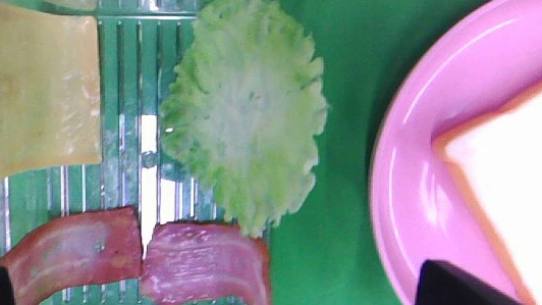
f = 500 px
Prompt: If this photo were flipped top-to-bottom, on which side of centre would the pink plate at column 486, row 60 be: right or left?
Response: right

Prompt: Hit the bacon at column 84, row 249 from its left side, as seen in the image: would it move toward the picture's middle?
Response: yes

